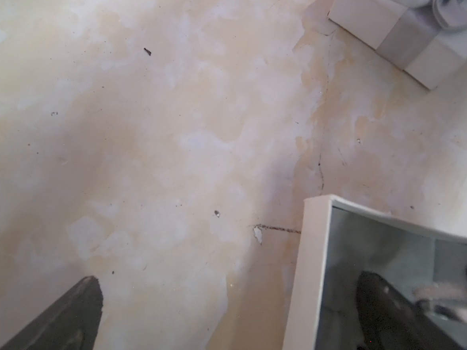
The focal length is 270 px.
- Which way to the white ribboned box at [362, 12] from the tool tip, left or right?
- Right.
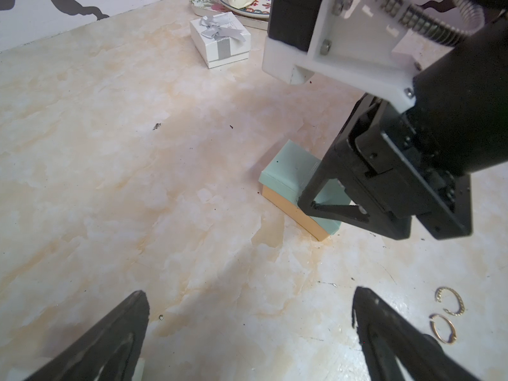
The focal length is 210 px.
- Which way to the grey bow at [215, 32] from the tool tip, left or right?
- Left.
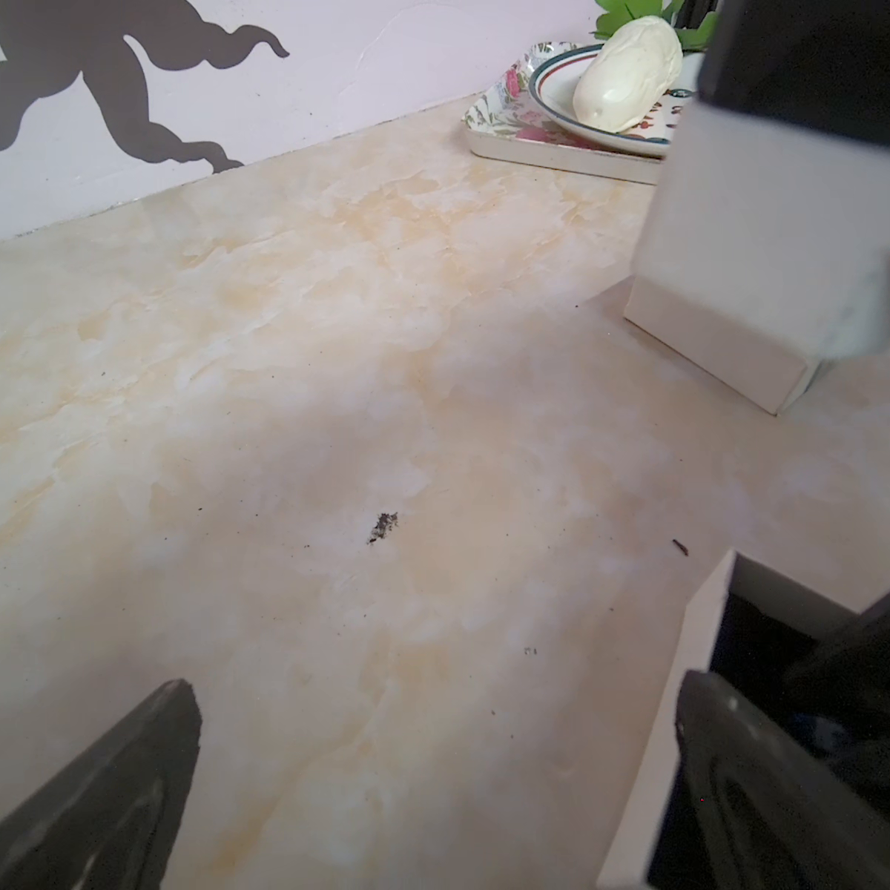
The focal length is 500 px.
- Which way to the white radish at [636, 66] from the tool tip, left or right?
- Right.
